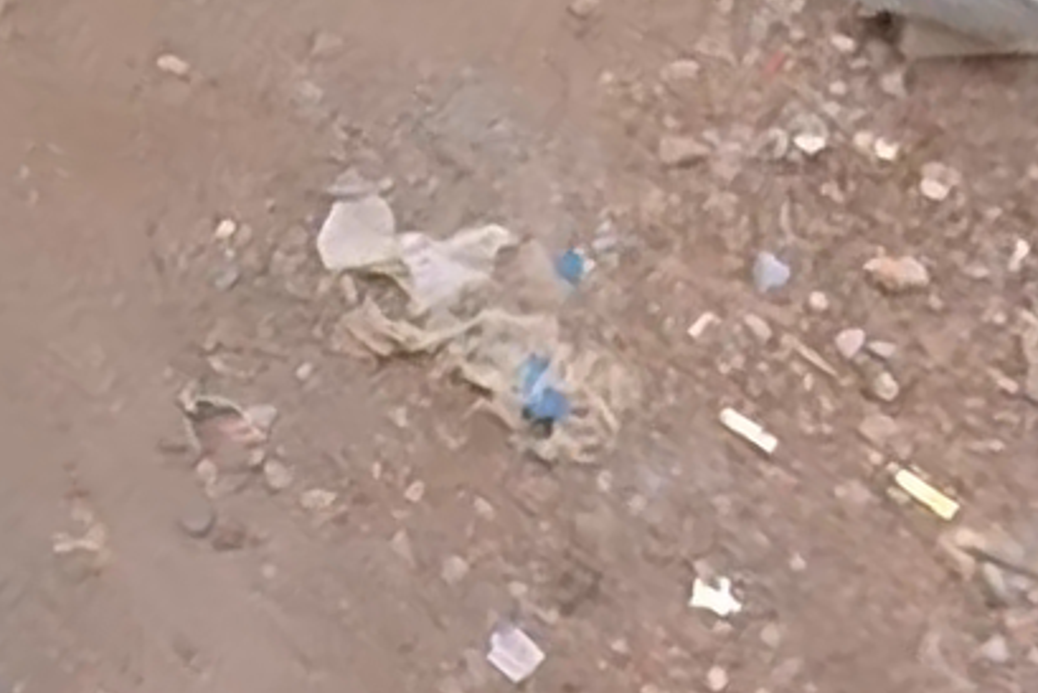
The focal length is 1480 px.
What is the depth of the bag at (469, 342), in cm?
137.0
